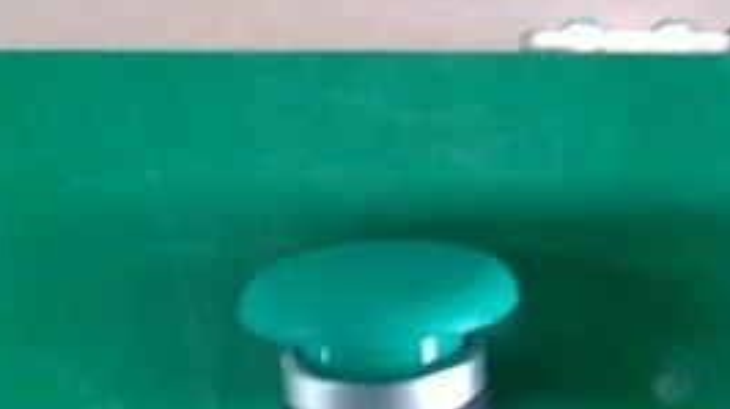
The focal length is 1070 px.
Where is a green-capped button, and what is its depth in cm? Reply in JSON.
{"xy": [371, 311], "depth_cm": 13.9}
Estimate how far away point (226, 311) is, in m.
0.17
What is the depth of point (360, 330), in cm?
13.7
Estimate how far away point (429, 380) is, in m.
0.14
